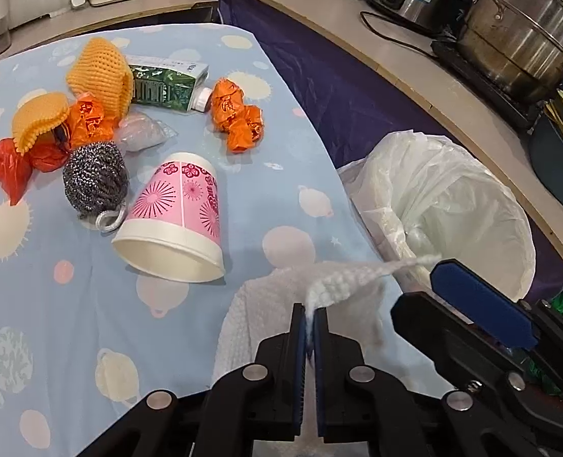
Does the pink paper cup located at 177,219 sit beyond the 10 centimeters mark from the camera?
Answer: Yep.
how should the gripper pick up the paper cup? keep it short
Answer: light grip on the sides, don't crush it
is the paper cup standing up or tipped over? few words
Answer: upside down, rim on the table
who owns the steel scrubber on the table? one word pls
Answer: Unknown
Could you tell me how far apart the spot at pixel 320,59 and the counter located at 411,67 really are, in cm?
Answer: roughly 21.9 centimeters
